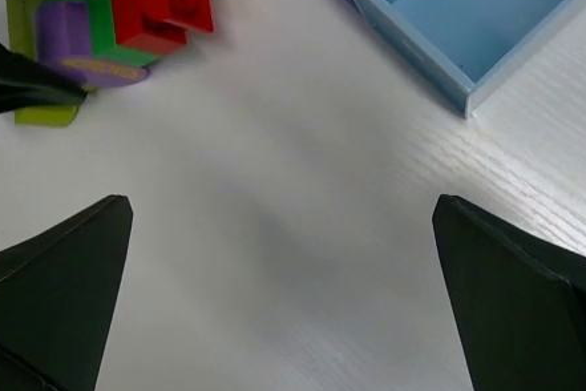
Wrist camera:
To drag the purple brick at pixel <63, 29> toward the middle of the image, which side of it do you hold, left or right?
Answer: right
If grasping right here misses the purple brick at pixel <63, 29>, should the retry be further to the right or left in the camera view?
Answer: left
